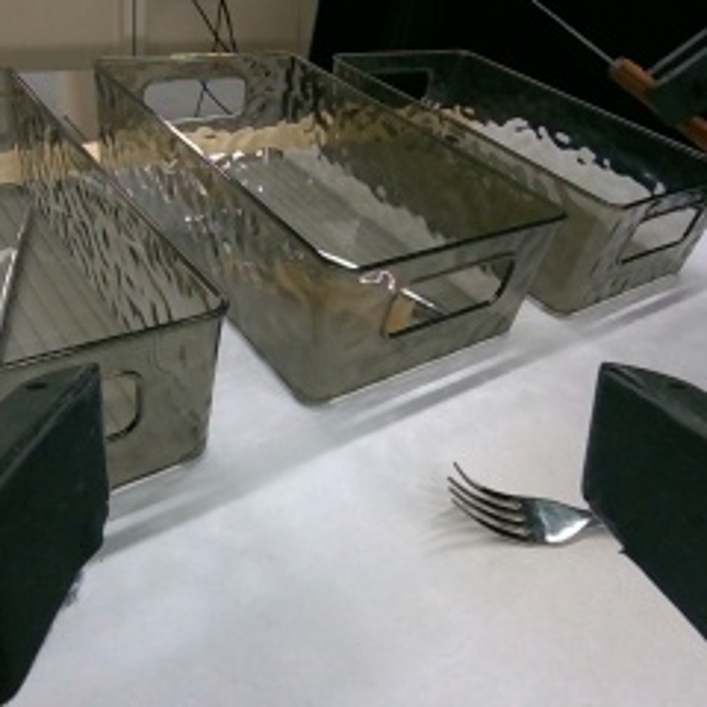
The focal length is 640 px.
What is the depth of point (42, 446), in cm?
7.8
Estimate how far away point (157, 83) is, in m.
0.43
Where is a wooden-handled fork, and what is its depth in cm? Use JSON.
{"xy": [516, 516], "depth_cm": 26.4}
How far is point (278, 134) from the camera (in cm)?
50.6
